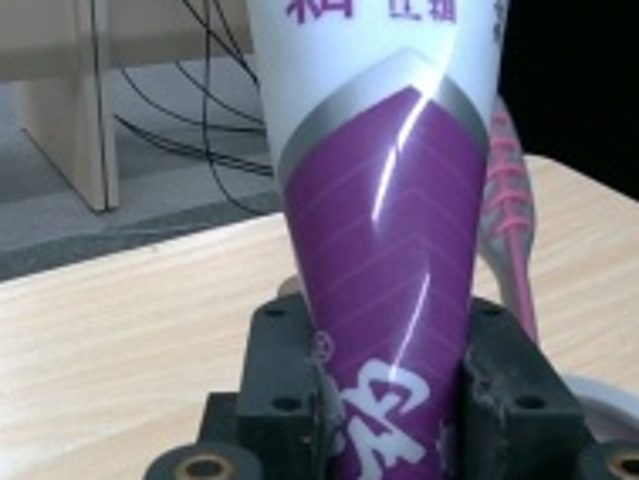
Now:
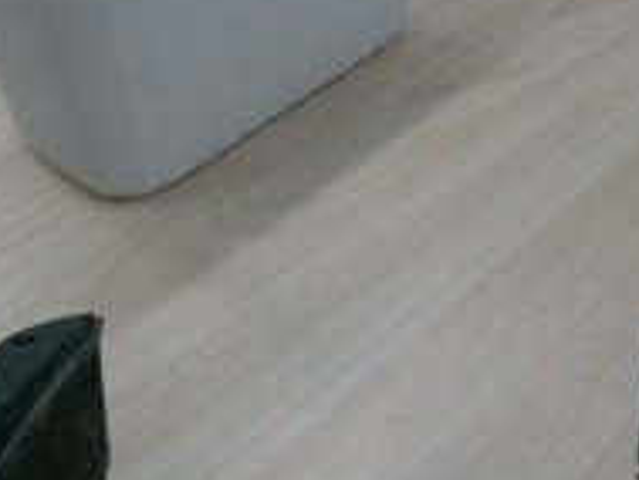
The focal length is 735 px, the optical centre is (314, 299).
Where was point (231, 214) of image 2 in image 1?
out of view
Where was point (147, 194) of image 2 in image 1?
out of view
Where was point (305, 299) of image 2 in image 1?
out of view
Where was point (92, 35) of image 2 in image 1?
out of view
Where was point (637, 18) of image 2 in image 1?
out of view
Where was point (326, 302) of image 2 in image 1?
out of view
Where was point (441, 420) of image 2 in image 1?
out of view
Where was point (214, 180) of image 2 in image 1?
out of view
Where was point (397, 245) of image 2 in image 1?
out of view
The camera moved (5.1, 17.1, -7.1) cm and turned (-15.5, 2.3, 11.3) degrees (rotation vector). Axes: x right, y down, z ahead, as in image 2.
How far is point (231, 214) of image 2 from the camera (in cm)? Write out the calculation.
In image 1: out of view, so can't triangulate
Depth by eye ≈ 21.8 cm
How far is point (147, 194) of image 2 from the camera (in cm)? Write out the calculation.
In image 1: out of view, so can't triangulate
Depth by eye ≈ 22.0 cm
